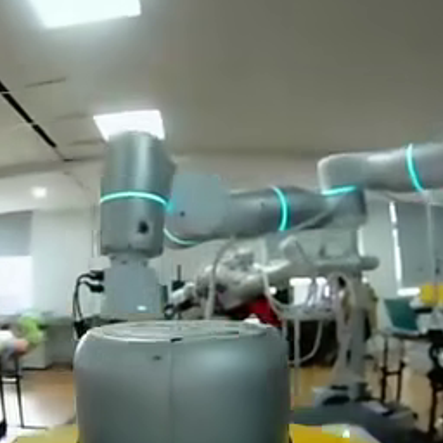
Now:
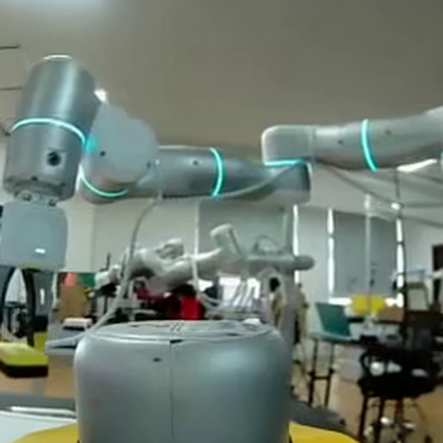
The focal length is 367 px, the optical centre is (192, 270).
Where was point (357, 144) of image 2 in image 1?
[404, 169]
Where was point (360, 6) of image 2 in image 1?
[391, 0]
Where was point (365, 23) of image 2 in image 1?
[399, 16]
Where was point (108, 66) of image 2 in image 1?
[159, 89]
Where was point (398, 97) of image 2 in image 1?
[442, 84]
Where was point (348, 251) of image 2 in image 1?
[413, 240]
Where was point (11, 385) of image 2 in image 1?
hidden
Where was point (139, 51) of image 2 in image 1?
[185, 69]
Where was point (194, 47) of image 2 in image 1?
[238, 60]
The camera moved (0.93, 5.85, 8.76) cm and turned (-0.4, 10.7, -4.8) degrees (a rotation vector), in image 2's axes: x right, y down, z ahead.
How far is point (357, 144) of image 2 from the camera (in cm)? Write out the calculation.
In image 1: (404, 169)
Lens distortion: too large to triangulate
Depth ≈ 59.3 cm
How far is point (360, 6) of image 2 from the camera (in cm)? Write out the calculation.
In image 1: (391, 0)
Lens distortion: too large to triangulate
Depth ≈ 158.2 cm
